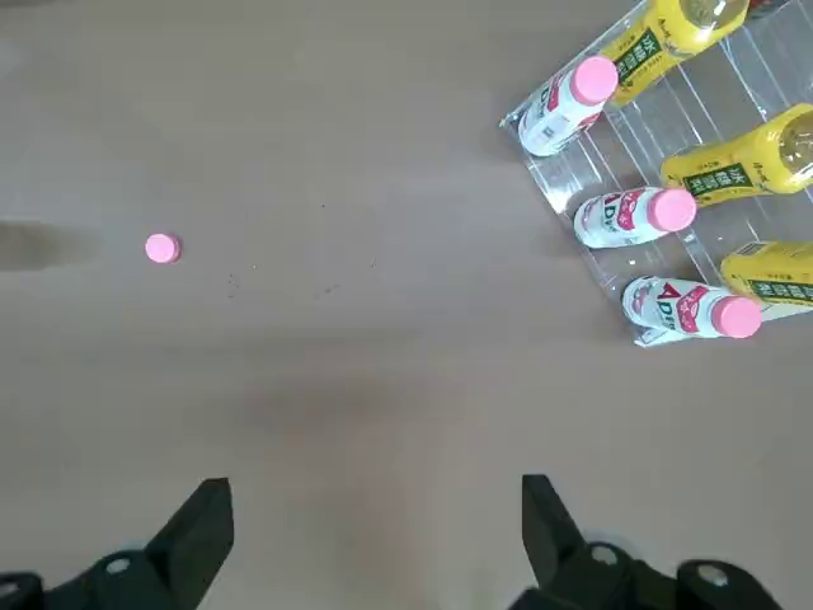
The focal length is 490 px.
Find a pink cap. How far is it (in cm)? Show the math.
Pixel: (593, 81)
Opposite edges: (578, 65), (610, 96)
Apparent size = √((610 - 578)² + (96 - 65)²) = 45 px
Actual size ≈ 4.0 cm
Distance from the camera = focal length × actual size / apparent size = 490 × 4.0 / 45 = 43.6 cm
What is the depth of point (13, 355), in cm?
67.8
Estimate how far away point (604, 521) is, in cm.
69.8
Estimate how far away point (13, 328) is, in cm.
67.4
